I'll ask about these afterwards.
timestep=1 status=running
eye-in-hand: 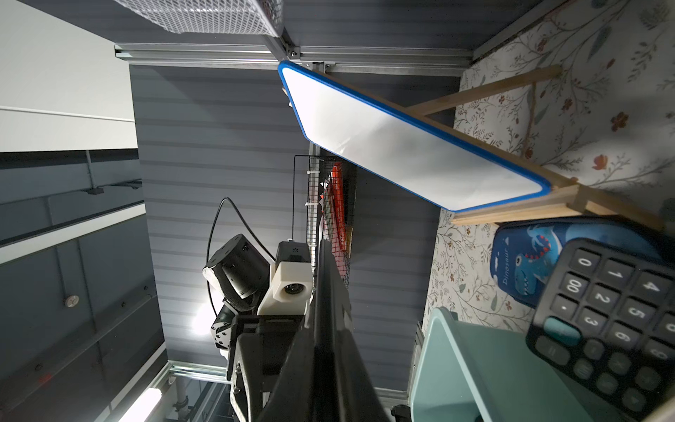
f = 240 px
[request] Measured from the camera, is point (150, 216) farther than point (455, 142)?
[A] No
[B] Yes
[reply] B
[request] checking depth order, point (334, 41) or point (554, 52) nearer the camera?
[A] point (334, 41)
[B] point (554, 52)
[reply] B
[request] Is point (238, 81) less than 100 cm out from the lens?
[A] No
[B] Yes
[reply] B
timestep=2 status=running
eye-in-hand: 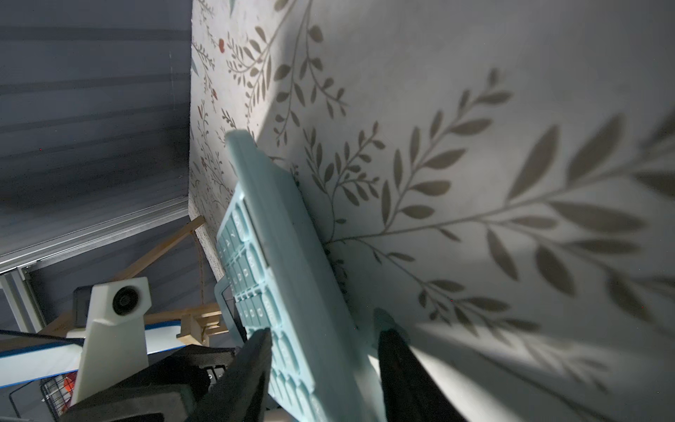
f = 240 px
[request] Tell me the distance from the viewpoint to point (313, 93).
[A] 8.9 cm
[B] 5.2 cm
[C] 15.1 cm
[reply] A
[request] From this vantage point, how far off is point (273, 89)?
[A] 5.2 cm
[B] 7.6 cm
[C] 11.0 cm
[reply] C
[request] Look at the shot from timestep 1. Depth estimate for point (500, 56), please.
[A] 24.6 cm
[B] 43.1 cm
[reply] B
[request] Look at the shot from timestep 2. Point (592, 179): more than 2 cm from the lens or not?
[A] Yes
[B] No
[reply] A
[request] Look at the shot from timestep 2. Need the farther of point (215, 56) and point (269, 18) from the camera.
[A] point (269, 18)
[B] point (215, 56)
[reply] B
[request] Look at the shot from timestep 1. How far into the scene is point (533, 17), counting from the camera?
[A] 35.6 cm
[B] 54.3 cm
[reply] A
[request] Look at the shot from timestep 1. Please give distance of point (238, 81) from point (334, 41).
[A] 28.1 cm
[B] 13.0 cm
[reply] A
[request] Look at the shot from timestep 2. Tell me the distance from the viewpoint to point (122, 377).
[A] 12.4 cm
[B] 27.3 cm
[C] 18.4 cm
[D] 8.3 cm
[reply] C
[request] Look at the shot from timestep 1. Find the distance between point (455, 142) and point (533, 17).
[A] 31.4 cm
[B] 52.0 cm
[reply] A
